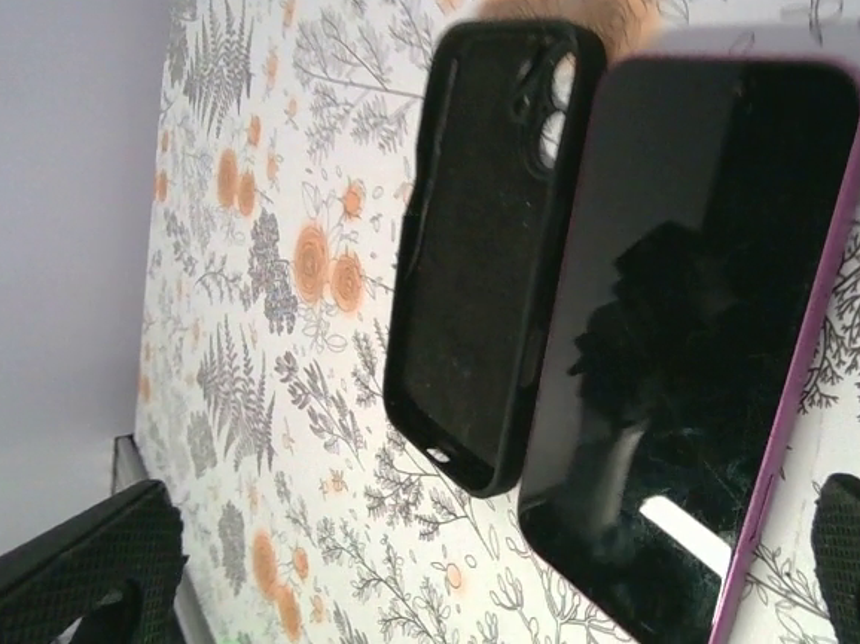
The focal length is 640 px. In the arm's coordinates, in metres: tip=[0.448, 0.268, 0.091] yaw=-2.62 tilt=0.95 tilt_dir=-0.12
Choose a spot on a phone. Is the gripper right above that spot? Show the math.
Phone: at (729, 139)
Going straight down, the gripper lands at: (748, 458)
Error right in the image ≈ 0.000 m
Error up in the image ≈ 0.072 m
Image right, in the arm's axes = (cos(yaw), sin(yaw)) = (cos(-2.62), sin(-2.62)) = (-0.867, -0.498)
Image up, in the arm's axes = (-sin(yaw), cos(yaw)) = (0.498, -0.867)
Move = error right × image right + error up × image up = 0.000 × (-0.867, -0.498) + 0.072 × (0.498, -0.867) = (0.036, -0.062) m
Goal = tip + move = (0.448, 0.268) + (0.036, -0.062) = (0.484, 0.206) m
Distance to move = √(0.036² + (-0.062)²) = 0.072 m
Lined up (within 0.02 m)? 0.072 ≥ 0.02, so no
